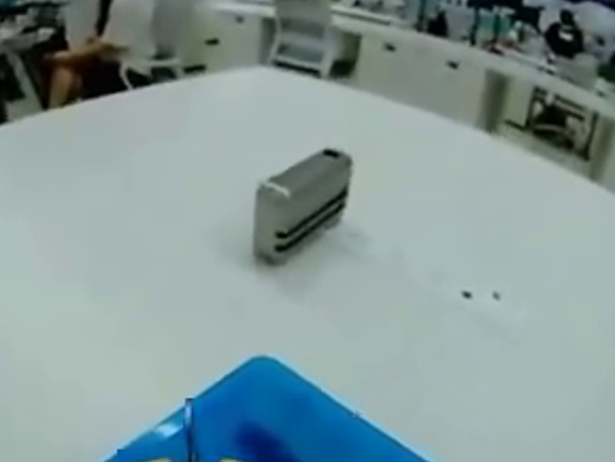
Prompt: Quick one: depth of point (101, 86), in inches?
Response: 74.5

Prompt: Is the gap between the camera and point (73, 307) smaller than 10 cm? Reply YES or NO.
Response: NO

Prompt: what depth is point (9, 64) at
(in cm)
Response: 169.8

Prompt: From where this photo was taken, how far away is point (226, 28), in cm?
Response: 301.5

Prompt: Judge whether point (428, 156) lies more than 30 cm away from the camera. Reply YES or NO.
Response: YES

